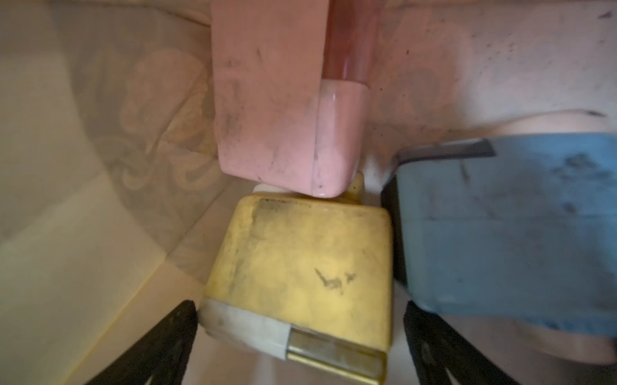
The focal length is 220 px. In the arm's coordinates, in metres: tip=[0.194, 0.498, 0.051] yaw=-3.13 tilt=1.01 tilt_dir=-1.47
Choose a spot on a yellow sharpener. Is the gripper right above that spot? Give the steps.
Yellow sharpener: at (296, 301)
Going straight down, the gripper lands at: (303, 311)
Error right in the image ≈ -0.001 m
Error up in the image ≈ 0.003 m
Image right, in the arm's axes = (cos(yaw), sin(yaw)) = (cos(-3.13), sin(-3.13)) = (-1.000, -0.012)
Image up, in the arm's axes = (-sin(yaw), cos(yaw)) = (0.012, -1.000)
Move = error right × image right + error up × image up = -0.001 × (-1.000, -0.012) + 0.003 × (0.012, -1.000) = (0.001, -0.003) m
Target = tip + move = (0.194, 0.498) + (0.001, -0.003) = (0.195, 0.495) m
Length of the move = √(0.001² + (-0.003)²) = 0.003 m
Lined up (within 0.02 m)? 0.003 < 0.02, so yes
